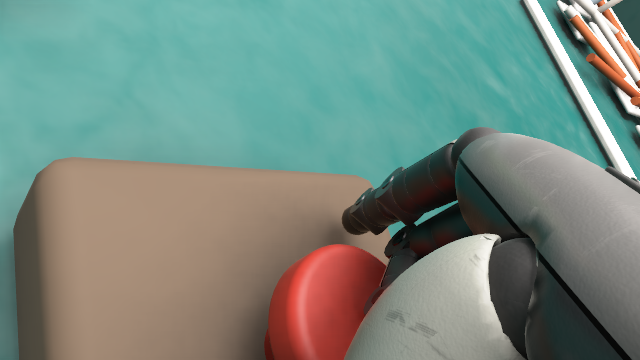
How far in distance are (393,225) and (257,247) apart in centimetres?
14.7

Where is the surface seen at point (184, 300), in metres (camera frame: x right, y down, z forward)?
(-0.039, 0.035, 0.144)

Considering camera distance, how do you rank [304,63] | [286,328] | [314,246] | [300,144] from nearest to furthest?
1. [286,328]
2. [314,246]
3. [300,144]
4. [304,63]

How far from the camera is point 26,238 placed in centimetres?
14.6

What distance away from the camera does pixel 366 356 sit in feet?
0.273

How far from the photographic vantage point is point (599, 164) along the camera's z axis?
59.0 cm

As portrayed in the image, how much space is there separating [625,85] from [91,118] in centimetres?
79.0

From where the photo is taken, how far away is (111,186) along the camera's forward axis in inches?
5.77

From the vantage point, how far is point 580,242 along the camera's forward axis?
0.218 feet

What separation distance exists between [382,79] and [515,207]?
0.989 feet

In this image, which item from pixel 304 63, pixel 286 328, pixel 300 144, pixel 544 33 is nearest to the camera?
pixel 286 328

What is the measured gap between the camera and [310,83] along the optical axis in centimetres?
31.4

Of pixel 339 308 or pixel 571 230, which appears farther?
pixel 339 308

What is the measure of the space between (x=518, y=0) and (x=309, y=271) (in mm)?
698

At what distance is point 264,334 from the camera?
15.5 centimetres

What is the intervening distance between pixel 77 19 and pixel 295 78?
125 millimetres

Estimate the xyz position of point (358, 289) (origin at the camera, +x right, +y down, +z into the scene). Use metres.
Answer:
(0.011, 0.031, 0.141)

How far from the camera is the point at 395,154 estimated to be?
13.23 inches

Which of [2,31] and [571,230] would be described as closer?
[571,230]

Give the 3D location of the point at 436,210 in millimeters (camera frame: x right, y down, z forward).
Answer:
(79, 21, 335)

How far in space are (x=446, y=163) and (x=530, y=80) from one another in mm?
515

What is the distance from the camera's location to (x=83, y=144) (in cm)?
20.2

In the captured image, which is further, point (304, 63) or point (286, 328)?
point (304, 63)
